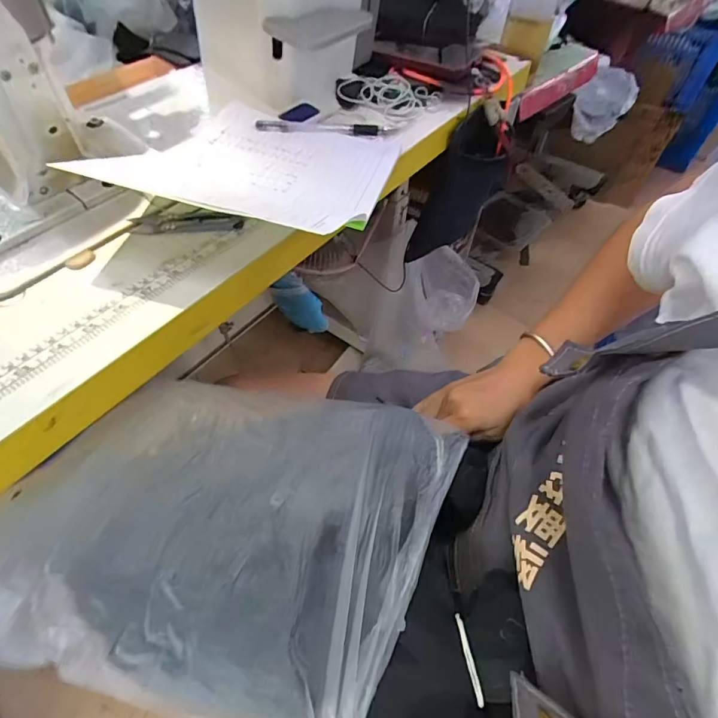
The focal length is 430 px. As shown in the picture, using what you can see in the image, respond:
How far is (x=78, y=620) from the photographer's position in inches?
9.20

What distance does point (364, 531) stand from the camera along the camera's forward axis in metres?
0.29

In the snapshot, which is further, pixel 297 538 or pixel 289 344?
pixel 289 344

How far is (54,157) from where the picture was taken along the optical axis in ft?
1.17

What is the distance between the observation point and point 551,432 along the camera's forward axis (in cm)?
32.5

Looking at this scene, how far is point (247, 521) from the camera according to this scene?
27.4cm

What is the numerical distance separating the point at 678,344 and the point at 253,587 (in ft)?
0.84

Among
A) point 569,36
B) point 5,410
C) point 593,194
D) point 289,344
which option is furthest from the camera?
point 593,194

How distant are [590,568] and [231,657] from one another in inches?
7.83

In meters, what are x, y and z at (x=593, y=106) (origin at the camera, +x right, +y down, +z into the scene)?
(0.483, -0.520, 0.887)

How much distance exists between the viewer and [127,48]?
1.846 feet

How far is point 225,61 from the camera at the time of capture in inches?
19.24

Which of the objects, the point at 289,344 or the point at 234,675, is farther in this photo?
the point at 289,344

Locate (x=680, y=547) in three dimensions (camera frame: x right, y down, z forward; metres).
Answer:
(0.141, 0.082, 0.188)

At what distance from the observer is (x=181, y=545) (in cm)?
25.6

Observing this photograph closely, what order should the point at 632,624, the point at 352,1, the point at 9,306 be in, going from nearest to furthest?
the point at 632,624
the point at 9,306
the point at 352,1

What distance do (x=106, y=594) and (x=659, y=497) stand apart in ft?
0.95

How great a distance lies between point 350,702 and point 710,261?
1.008 feet

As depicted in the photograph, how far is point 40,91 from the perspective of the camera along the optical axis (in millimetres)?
324

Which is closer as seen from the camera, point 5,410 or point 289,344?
point 5,410

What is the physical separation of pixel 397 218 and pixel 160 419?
61.9 cm

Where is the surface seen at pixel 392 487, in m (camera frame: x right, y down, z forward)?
(0.024, 0.093, 0.310)

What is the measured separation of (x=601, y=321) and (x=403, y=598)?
283mm
